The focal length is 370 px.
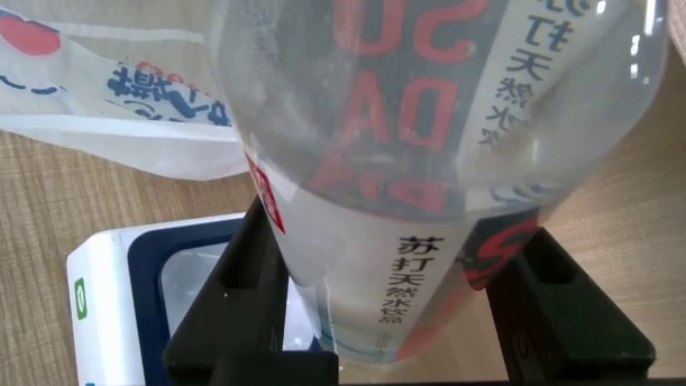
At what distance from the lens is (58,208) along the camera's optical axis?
0.200 meters

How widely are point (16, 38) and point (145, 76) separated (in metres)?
0.066

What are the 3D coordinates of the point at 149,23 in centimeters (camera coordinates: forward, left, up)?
(26.9, 14.1, 12.5)

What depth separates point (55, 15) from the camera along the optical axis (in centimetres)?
23.1

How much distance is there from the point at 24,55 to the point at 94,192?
8.6 centimetres

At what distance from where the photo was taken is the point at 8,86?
0.149m

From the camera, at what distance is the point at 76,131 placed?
13.8 centimetres

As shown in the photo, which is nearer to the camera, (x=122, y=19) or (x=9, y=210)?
(x=9, y=210)

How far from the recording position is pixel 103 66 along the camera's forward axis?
0.240 meters

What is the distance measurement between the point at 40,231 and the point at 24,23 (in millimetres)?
126

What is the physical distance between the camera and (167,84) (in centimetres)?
26.0

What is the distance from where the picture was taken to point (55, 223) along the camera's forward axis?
0.644ft

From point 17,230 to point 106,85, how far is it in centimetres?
10.2

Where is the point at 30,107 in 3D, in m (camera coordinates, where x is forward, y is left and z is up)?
(0.152, 0.129, 0.036)

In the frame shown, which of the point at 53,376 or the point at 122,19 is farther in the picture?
the point at 122,19

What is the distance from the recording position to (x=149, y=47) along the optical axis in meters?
0.263

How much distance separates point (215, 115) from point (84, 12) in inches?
4.03

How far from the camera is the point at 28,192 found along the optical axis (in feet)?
0.635

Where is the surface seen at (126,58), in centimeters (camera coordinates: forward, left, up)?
(25.0, 14.8, 9.2)

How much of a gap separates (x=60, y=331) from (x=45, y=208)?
65 millimetres

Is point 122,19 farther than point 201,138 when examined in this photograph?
Yes
